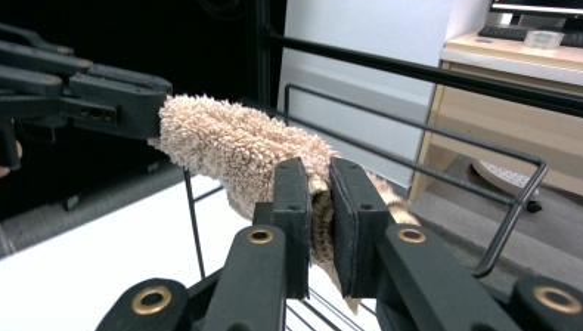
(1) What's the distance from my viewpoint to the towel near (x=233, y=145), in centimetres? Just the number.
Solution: 12.7
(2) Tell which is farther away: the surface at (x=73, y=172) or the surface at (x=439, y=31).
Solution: surface at (x=73, y=172)
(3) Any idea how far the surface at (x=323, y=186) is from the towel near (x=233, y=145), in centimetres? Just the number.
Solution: 4.5
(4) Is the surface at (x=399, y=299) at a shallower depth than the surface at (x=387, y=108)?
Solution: Yes.
